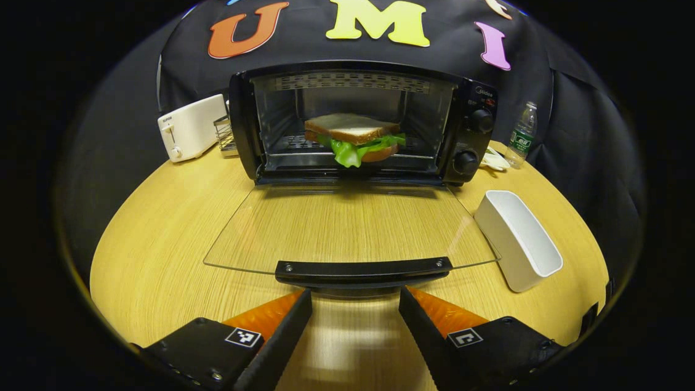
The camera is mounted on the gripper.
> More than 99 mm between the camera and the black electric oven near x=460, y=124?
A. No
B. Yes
B
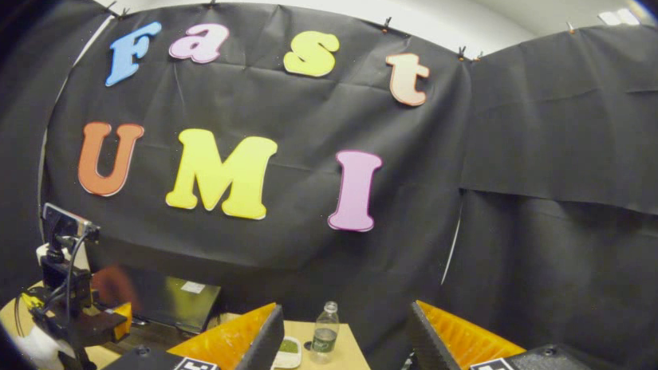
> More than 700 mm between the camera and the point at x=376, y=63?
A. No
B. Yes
B
